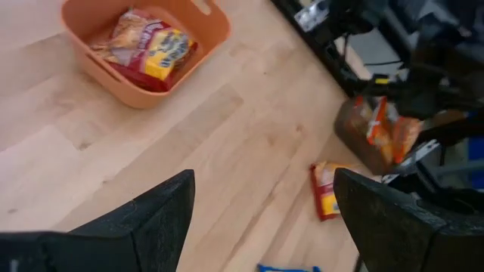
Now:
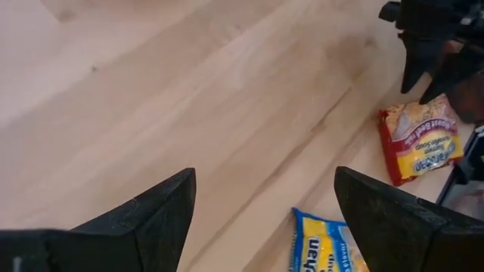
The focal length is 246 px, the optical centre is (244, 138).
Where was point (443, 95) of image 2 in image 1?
[353, 161]
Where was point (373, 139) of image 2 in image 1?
[310, 200]
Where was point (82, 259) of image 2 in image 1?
on the gripper
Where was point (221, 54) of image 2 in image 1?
[195, 155]
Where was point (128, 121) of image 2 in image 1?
hidden
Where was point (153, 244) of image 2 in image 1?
on the gripper
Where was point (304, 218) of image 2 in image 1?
[266, 271]
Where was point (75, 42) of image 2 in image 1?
[91, 164]
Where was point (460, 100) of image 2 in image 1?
[367, 160]
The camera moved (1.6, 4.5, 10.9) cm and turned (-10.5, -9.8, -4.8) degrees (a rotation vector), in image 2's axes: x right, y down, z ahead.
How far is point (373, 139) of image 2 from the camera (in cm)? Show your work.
Match in image 1: (310, 200)
Lens distortion: small
Corrected for the turn = (310, 200) rotated by (10.5, 9.8, 4.8) degrees = (351, 163)
Disparity in y = 163 - 139 = 24 px
Pixels from centre = 163 - 138 = 25 px
Depth = (focal length * move down - pixels from centre * move ahead) / disparity = (246 * 4.5 - 25 * 10.9) / 24 = (1107 - 272.5) / 24 = 834.5 / 24 = 34.8 cm
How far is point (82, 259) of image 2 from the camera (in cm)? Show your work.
Match in image 1: it moves with the camera, so can't triangulate
Estimated depth ~ 4.2 cm
